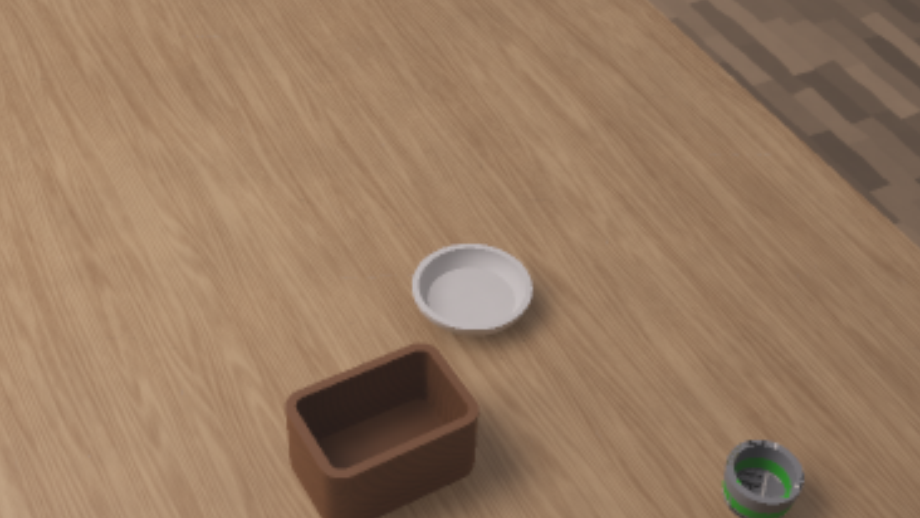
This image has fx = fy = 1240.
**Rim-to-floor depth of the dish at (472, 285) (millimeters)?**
approximately 12 millimetres

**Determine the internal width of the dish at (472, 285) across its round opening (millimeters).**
approximately 69 millimetres

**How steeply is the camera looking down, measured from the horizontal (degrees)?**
approximately 44 deg

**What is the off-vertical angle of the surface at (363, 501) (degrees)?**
approximately 0 deg

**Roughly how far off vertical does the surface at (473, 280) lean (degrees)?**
approximately 88 deg

